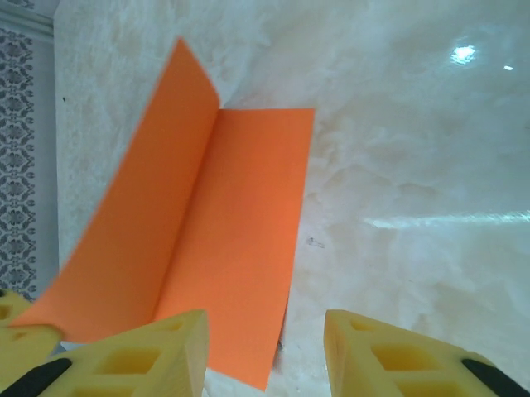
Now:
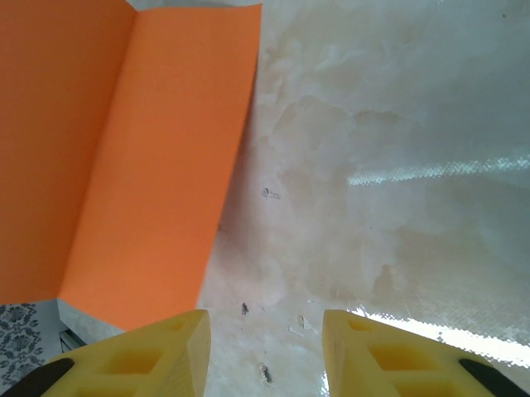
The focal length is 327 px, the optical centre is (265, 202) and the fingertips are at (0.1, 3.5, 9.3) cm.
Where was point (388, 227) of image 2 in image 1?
[426, 281]
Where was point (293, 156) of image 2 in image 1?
[339, 213]
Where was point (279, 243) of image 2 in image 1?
[320, 287]
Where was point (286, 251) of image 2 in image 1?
[327, 295]
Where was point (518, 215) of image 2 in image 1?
out of view
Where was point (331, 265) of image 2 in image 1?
[370, 311]
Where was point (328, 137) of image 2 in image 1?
[374, 201]
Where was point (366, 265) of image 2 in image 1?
[403, 313]
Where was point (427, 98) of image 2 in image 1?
[465, 180]
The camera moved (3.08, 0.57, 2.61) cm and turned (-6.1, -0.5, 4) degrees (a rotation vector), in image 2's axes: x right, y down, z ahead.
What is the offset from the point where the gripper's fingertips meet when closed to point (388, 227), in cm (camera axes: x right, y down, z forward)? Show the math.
Match in image 1: (426, 281)
Lens distortion: small
Without the rotation = (426, 281) rotated by (6.1, 0.5, -4) degrees = (430, 234)
Disparity in x = 430 − 388 = 42 px
Pixels from centre = 430 − 265 = 165 px
Depth = (focal length × move right − pixels from centre × move ahead) / disparity = (327 × 3.08 − 165 × 2.61) / 42 = (1007.16 − 430.65) / 42 = 576.51 / 42 = 13.7 cm
Right of the camera = (x − centre x) × depth / focal length = (388 − 265) × 13.7 / 327 = 5.2 cm
Down from the camera = (y − centre y) × depth / focal length = (227 − 202) × 13.7 / 327 = 1.0 cm
From the fingertips = (right, down, depth) − fingertips = (5.2, 1.0, 13.7) − (0.1, 3.5, 9.3) = (5.1, -2.5, 4.4) cm
Would the fingertips close on that exact spot? no
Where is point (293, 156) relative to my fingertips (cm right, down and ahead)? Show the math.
Match in image 1: (339, 213)
Lens distortion: small
Without the rotation = (339, 213) rotated by (6.1, 0.5, -4) degrees = (342, 173)
Disparity in x = 342 − 293 = 49 px
Pixels from centre = 342 − 265 = 77 px
Depth = (focal length × move right − pixels from centre × move ahead) / disparity = (327 × 3.08 − 77 × 2.61) / 49 = (1007.16 − 200.97) / 49 = 806.19 / 49 = 16.5 cm
Right of the camera = (x − centre x) × depth / focal length = (293 − 265) × 16.5 / 327 = 1.4 cm
Down from the camera = (y − centre y) × depth / focal length = (156 − 202) × 16.5 / 327 = -2.3 cm
From the fingertips = (right, down, depth) − fingertips = (1.4, -2.3, 16.5) − (0.1, 3.5, 9.3) = (1.3, -5.8, 7.2) cm
Would the fingertips close on that exact spot? no
